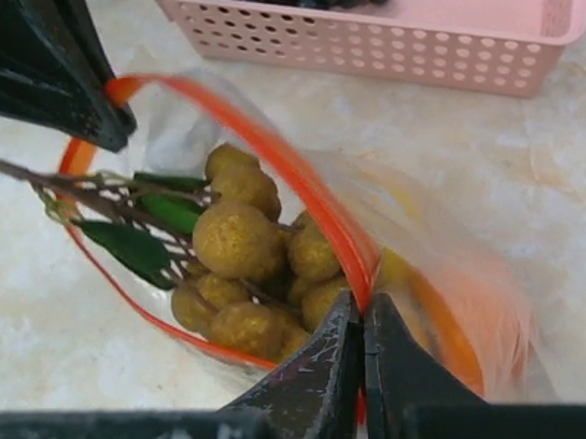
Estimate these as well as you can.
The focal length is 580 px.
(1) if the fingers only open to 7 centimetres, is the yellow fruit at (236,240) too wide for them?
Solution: No.
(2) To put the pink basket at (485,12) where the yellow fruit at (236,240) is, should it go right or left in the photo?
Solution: left
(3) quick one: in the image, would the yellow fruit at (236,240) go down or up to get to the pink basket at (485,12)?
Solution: up
